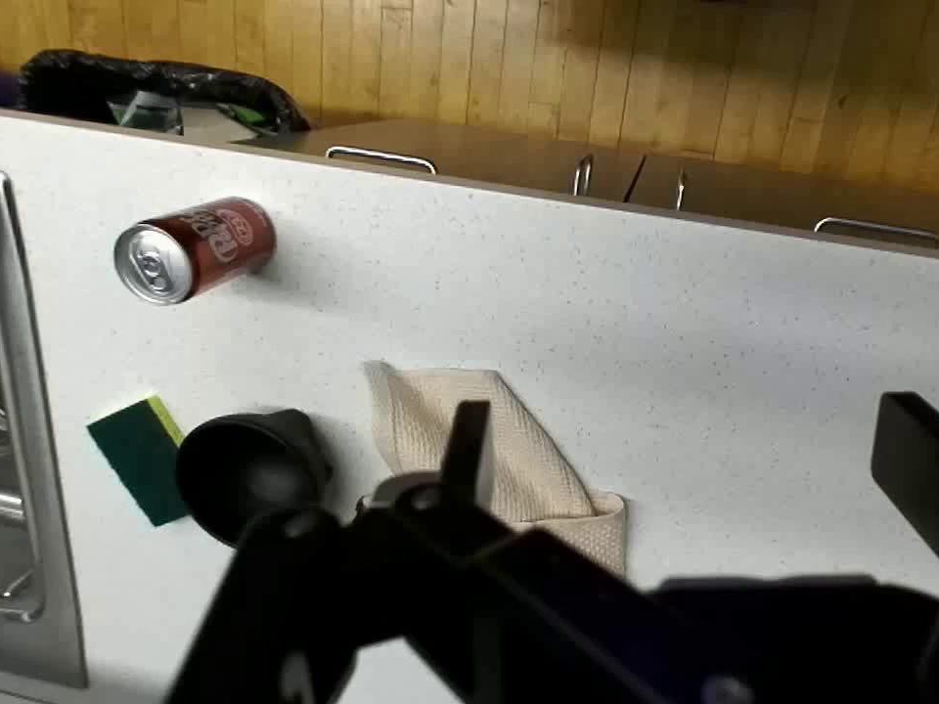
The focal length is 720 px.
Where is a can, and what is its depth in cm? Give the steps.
Position in the image: (185, 250)
Opposite edges: (119, 275), (271, 225)
Size in pixels = sqrt((271 - 119)^2 + (275 - 225)^2) = 160 px
Physical size: about 11.1 cm
Depth = focal length * physical size / size in pixels = 720 * 11.1 / 160 = 50.0 cm
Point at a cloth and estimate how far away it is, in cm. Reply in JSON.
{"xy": [541, 500], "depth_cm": 58.2}
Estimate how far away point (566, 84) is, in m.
1.311
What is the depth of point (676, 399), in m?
0.542
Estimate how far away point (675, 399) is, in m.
0.542
